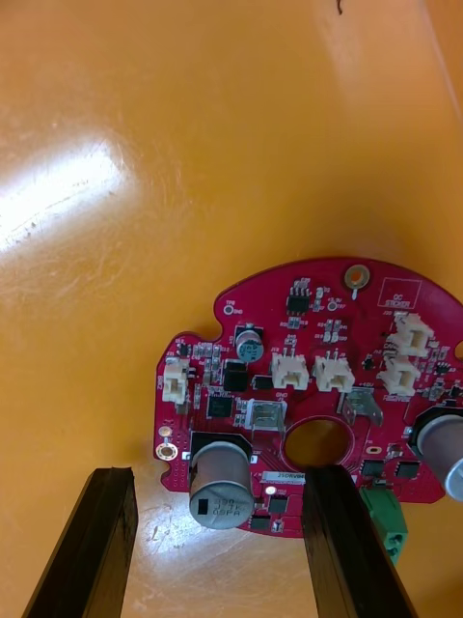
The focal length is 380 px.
Give me the depth of the spot at (48,33).
(1) 9 centimeters
(2) 15 centimeters
(3) 27 centimeters
Answer: 1
Please tell me the depth of the round red circuit board at (309,386) as seen from the camera.
(1) 10 centimeters
(2) 6 centimeters
Answer: 1
How far does the spot at (98,154) lie from the point of view of this shot?
(1) 10 centimeters
(2) 5 centimeters
Answer: 1
Please tell me the depth of the spot at (204,209) as seen from the camera.
(1) 5 centimeters
(2) 10 centimeters
Answer: 2
Can you tell if the spot at (176,82) is more than 4 centimeters away from the camera?
(1) No
(2) Yes
Answer: 2
